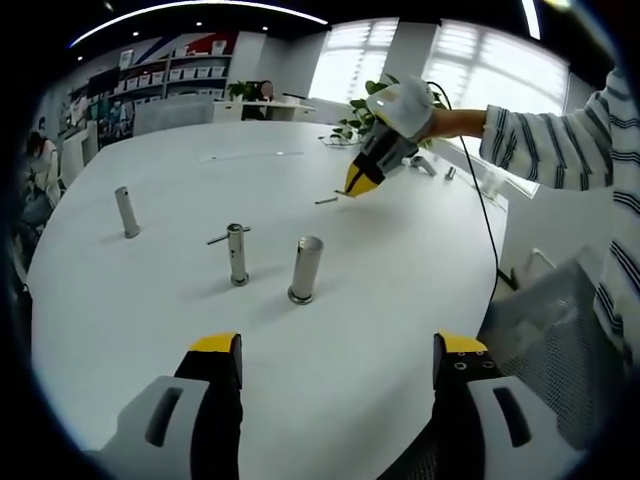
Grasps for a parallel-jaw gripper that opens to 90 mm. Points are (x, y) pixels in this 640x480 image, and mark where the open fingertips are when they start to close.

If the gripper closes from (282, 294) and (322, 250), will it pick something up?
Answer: Yes

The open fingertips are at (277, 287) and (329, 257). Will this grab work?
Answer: Yes

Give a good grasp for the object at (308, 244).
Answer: [[281, 265], [328, 276]]

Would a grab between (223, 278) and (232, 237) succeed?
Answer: Yes

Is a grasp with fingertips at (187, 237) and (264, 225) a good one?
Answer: No

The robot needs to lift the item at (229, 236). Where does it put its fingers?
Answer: [[191, 264], [271, 247]]

